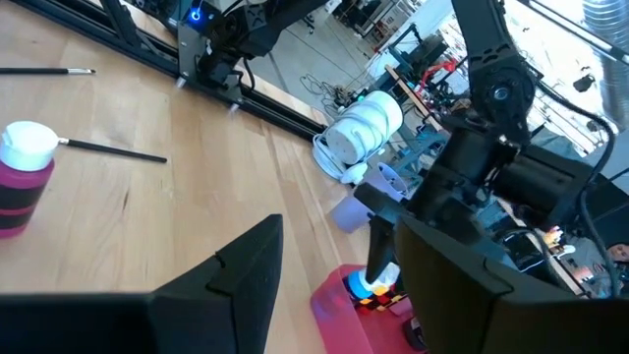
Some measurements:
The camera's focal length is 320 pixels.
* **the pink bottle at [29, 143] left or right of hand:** left
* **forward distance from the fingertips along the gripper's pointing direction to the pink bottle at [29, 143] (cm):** 10
